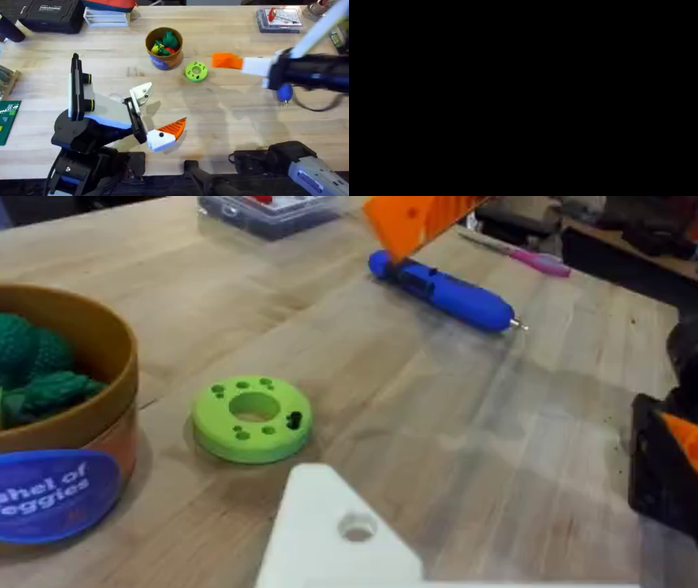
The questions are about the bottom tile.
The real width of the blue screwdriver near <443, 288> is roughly 0.045 m.
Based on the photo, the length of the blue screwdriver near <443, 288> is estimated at 0.211 m.
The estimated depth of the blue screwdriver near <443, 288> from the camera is 0.613 m.
